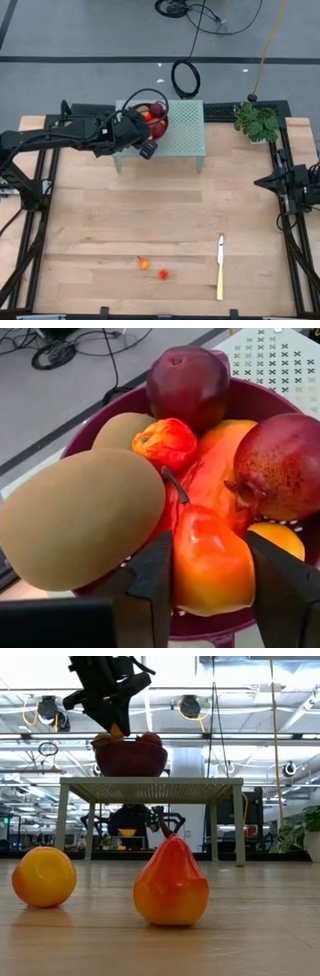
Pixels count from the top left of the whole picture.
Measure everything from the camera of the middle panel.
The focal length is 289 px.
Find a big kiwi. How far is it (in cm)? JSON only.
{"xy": [80, 520], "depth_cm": 10.9}
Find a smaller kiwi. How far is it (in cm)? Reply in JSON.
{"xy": [124, 431], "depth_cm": 16.5}
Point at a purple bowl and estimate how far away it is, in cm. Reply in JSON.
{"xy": [313, 537], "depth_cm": 13.3}
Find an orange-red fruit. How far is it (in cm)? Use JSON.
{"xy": [212, 561], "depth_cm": 8.6}
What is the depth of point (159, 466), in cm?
14.0
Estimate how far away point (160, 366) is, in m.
0.14
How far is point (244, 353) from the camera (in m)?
0.28
